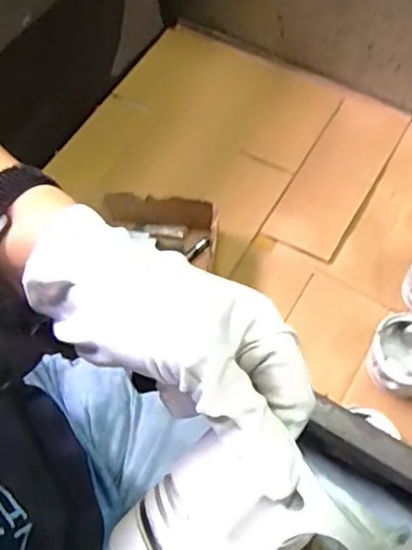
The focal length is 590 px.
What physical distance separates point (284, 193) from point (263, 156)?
0.094 meters

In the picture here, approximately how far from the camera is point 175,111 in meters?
1.139

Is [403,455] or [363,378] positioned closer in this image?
[403,455]

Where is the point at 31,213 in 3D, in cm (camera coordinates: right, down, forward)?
(-7.8, -2.8, 26.5)

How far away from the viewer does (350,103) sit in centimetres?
112.0

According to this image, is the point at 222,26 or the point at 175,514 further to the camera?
the point at 222,26

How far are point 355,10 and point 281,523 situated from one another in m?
0.983

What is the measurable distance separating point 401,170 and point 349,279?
9.52 inches

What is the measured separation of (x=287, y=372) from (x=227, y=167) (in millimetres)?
888

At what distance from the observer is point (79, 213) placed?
262 mm

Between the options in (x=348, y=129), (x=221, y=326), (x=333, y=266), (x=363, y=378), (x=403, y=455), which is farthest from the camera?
(x=348, y=129)

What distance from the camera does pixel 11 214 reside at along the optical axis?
26.8 cm

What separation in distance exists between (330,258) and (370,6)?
0.439 meters

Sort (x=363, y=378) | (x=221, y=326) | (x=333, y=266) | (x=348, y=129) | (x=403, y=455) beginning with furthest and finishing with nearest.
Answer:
1. (x=348, y=129)
2. (x=333, y=266)
3. (x=363, y=378)
4. (x=403, y=455)
5. (x=221, y=326)

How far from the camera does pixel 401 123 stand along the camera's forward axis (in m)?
1.079

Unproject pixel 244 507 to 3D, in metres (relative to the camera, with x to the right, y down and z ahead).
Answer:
(0.015, 0.087, 0.226)

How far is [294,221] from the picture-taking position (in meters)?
1.025

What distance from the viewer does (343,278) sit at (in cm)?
96.4

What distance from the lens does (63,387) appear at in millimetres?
499

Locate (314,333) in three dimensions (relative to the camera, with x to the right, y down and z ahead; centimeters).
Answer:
(17.2, 9.3, 93.3)

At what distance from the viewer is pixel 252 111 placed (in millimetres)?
1132

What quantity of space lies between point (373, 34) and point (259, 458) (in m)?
0.962

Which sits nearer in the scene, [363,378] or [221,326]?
[221,326]
